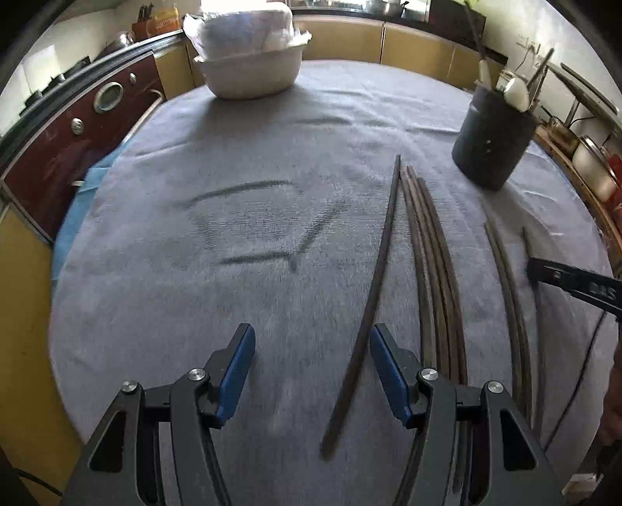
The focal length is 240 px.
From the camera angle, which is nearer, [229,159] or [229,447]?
[229,447]

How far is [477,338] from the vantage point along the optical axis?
12.5 cm

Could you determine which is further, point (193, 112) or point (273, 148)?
point (193, 112)

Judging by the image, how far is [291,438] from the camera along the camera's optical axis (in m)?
0.102

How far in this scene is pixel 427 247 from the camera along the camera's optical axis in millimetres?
156

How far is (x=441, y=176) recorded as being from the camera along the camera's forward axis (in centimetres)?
19.9

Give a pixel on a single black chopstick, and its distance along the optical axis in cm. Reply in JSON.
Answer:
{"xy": [376, 283], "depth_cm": 14.5}

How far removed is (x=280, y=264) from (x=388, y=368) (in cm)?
9.2

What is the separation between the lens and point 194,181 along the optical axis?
193 mm

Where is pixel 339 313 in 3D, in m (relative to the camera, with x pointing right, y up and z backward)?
(0.016, -0.027, -0.136)

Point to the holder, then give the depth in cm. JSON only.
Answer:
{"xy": [494, 140], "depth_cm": 15.1}

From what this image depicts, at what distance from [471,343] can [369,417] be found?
81 millimetres

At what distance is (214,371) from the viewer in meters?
0.079

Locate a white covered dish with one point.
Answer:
(248, 49)

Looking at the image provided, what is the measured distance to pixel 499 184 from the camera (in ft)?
0.616

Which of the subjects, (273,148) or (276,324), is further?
(273,148)

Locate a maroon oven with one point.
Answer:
(70,129)

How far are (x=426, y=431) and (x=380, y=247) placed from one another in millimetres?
124

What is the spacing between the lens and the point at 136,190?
0.193 meters

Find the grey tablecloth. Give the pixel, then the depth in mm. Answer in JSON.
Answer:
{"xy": [241, 164], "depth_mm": 202}

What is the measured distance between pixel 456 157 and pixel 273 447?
0.989ft

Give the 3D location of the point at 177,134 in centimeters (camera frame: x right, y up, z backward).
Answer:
(-17.7, 17.6, -24.5)
